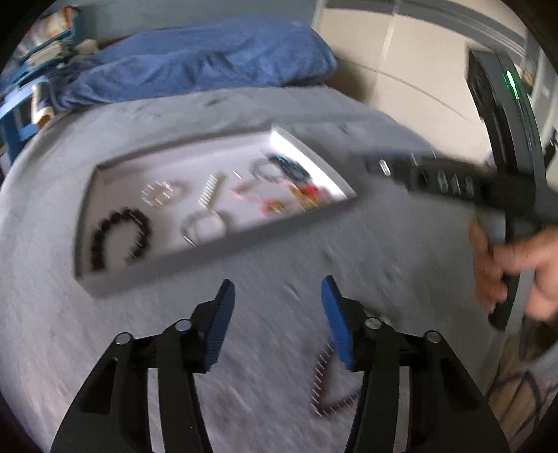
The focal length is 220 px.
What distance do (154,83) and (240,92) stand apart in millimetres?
357

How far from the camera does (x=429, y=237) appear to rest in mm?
254

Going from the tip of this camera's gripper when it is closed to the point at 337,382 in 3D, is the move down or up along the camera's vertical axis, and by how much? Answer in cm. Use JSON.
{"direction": "down", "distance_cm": 8.0}

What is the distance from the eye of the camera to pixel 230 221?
0.717 feet

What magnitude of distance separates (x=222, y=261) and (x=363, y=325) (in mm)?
140

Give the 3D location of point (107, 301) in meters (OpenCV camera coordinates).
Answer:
(-0.151, 0.063, 0.136)

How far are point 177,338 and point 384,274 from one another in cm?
20.2

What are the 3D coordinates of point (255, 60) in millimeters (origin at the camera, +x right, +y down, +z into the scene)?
(-98, -718, 693)

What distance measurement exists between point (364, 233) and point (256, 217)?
0.125 metres

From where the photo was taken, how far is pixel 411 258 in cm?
22.3

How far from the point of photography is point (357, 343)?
66mm

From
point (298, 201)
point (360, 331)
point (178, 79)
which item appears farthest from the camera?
point (178, 79)

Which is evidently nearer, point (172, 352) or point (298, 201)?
point (172, 352)

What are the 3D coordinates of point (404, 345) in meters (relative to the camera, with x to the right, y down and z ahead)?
(0.047, 0.043, 0.063)

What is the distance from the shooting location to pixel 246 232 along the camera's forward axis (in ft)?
0.566

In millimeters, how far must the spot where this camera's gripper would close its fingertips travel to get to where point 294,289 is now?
54

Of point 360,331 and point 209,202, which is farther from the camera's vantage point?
point 209,202

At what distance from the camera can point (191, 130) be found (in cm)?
36.3

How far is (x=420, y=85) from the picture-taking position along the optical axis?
32.94 inches

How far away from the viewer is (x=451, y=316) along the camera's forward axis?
0.562 ft

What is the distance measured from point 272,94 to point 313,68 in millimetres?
306

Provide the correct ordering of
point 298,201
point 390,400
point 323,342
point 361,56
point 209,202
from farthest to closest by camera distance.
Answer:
point 361,56, point 298,201, point 209,202, point 323,342, point 390,400

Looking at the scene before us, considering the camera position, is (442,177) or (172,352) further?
(442,177)

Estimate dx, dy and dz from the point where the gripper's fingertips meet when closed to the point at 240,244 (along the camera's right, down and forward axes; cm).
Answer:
(-3.3, -2.3, 5.1)

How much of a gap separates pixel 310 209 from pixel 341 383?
0.155 m

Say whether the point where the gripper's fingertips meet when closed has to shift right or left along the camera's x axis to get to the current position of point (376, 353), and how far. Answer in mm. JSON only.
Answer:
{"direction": "right", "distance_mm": 32}

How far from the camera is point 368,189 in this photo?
0.303 meters
